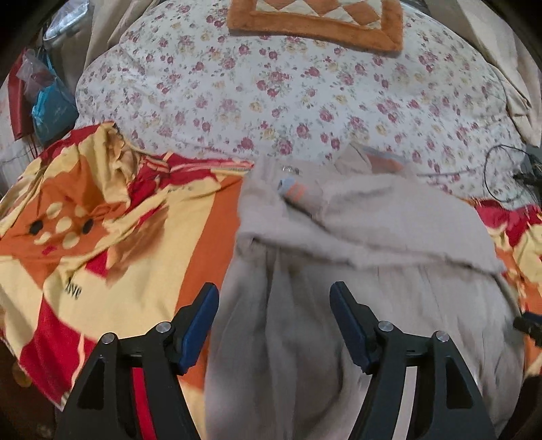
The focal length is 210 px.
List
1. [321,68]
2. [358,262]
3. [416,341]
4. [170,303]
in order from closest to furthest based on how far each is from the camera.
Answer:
[416,341] → [170,303] → [358,262] → [321,68]

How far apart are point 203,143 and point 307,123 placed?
0.716 feet

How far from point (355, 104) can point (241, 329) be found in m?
0.450

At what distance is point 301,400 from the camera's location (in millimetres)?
116

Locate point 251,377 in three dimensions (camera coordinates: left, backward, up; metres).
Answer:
(0.017, -0.131, -0.111)

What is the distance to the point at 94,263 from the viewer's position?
8.64 inches

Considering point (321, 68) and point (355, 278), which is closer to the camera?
point (355, 278)

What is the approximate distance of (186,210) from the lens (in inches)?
11.28

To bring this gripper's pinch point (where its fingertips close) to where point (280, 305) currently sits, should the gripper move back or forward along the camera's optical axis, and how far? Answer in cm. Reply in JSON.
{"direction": "forward", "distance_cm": 4.8}

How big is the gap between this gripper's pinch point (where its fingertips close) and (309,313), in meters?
0.068

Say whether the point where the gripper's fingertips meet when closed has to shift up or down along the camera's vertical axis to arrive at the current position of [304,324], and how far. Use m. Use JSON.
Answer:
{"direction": "down", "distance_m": 0.045}

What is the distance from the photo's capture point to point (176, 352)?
63 millimetres

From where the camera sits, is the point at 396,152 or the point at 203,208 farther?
the point at 396,152

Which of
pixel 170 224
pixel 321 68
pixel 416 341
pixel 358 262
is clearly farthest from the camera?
pixel 321 68

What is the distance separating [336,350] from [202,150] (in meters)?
0.428

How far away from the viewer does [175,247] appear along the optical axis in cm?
23.7

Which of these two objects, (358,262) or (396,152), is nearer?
(358,262)

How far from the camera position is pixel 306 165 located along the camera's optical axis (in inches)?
14.34

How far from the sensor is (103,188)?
12.23 inches

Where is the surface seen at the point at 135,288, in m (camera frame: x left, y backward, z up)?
(0.152, -0.189, -0.063)

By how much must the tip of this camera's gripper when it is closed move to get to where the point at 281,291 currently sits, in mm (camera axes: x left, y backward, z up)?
(-8, -58, -21)

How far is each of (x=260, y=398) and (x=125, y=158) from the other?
1.588 feet

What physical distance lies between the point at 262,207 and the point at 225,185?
148mm

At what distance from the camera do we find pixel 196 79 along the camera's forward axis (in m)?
0.363

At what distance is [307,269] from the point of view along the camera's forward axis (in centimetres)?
20.8

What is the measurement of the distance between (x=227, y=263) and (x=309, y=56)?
0.446 m

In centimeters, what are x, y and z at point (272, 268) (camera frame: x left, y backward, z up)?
(0.1, -20.2, -3.7)
